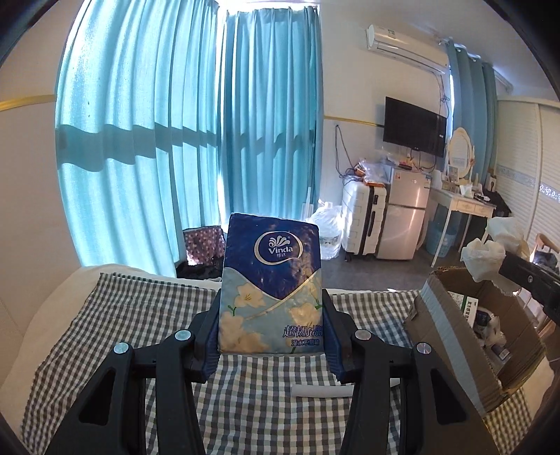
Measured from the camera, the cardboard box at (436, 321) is 26.2 centimetres away.
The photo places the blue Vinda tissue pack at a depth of 9.3 centimetres.
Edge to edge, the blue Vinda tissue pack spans 4.7 centimetres.
